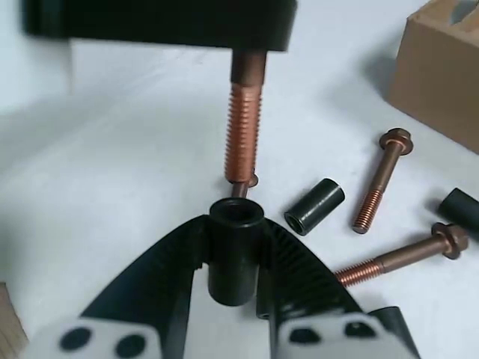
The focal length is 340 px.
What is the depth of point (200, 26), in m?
0.085
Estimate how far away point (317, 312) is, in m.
0.083
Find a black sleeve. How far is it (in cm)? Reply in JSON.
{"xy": [236, 250], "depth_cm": 11.3}
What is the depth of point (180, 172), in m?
0.230
